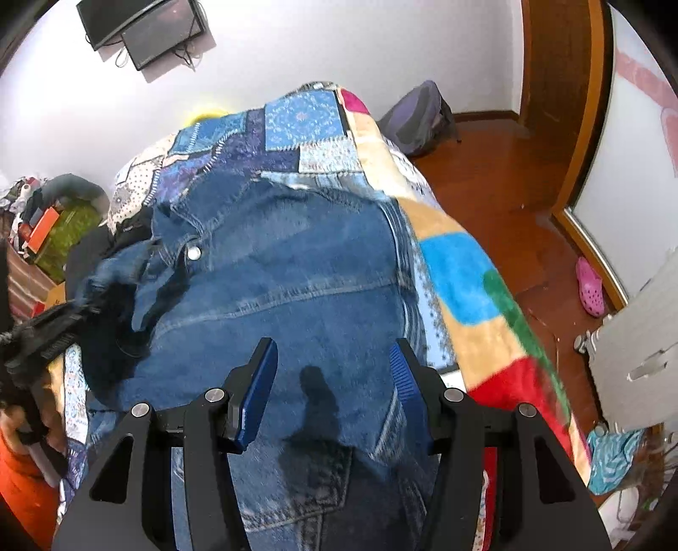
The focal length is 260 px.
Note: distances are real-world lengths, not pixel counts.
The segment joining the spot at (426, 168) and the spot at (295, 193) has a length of 112.9 centimetres.
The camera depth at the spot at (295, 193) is 27.0 centimetres.
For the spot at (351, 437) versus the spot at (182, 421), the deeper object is the spot at (351, 437).
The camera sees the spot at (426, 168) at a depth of 116.0 centimetres.
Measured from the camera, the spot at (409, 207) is 29.6 centimetres away.
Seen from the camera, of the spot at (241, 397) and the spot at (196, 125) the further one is the spot at (196, 125).
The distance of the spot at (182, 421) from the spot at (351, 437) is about 10.1 centimetres.
